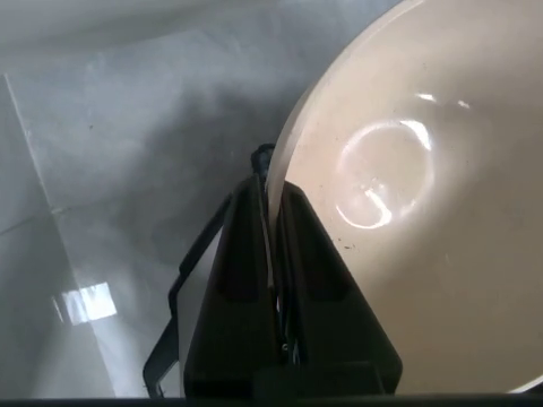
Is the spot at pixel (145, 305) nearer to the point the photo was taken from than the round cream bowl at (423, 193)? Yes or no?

no

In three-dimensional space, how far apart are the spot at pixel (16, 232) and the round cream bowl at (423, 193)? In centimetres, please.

around 55.9 cm

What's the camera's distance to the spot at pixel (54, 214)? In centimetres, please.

around 61.8 cm

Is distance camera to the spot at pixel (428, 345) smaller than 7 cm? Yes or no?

no

